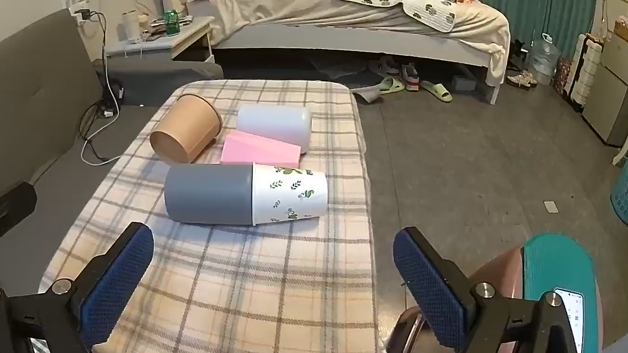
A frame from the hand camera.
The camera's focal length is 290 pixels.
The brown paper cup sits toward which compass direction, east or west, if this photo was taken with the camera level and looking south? east
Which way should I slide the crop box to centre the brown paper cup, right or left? left
